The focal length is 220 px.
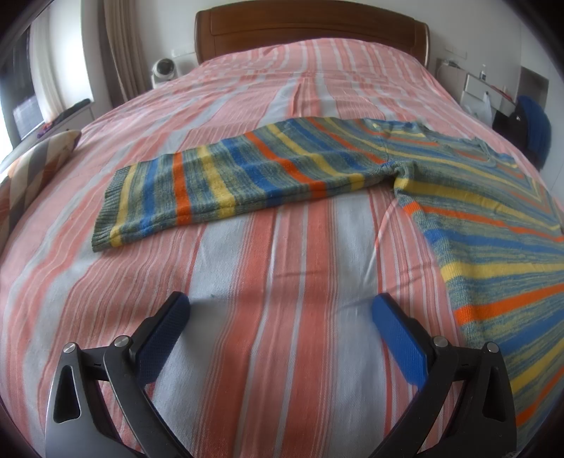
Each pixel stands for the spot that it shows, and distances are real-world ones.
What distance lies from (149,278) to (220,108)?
28.7 centimetres

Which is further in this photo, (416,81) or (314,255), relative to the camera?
(416,81)

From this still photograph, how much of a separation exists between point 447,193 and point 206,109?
34.3 cm

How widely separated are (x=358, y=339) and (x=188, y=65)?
210.2cm

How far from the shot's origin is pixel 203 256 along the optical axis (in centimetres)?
11.2

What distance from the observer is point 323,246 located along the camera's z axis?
11.4 centimetres

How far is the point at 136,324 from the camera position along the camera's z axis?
85 millimetres

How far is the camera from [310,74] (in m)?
0.598

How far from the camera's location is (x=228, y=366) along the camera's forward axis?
0.077 m

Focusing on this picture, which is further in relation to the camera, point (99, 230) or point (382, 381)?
point (99, 230)

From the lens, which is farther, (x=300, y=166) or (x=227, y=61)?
(x=227, y=61)

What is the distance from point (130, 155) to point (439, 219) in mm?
309

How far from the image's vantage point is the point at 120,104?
1276mm

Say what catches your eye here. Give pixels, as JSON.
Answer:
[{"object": "patterned pillow", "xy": [31, 172]}]

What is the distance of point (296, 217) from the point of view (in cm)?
12.8

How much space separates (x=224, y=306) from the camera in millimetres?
94

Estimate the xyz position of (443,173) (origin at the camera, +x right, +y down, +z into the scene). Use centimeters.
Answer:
(13.6, -5.0, 13.8)

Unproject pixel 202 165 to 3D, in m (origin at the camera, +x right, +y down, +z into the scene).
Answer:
(-0.064, -0.057, 0.168)
